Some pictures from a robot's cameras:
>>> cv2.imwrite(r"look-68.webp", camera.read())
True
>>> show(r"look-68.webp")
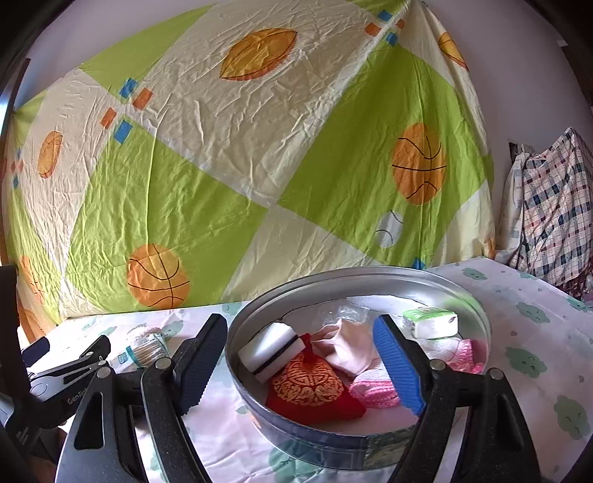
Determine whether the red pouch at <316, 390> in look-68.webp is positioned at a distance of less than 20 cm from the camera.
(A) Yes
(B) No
(A)
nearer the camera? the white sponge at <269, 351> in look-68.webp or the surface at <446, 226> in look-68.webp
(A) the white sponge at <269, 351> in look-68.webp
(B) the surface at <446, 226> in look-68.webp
(A)
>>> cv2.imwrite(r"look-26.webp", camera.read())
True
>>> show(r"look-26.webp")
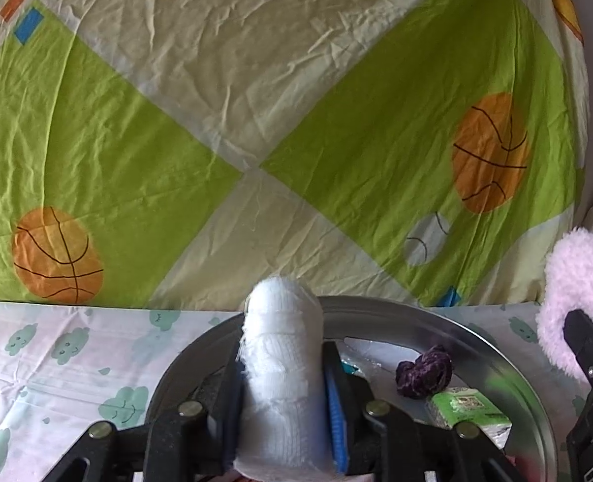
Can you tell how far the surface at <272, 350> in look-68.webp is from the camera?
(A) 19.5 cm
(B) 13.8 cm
(A)
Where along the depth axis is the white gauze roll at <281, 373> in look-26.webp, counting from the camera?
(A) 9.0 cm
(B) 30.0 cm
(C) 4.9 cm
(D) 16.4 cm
(A)
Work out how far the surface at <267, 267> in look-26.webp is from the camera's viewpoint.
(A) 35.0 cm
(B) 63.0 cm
(A)
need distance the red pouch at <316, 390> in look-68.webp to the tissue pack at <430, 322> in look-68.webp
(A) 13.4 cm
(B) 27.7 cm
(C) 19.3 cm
(A)
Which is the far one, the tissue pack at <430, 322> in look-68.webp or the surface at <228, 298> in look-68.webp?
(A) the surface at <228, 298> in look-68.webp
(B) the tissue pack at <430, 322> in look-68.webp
(A)
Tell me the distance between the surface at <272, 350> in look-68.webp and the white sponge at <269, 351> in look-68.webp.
0.3 cm
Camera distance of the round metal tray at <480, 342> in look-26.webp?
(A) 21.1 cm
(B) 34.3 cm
(A)
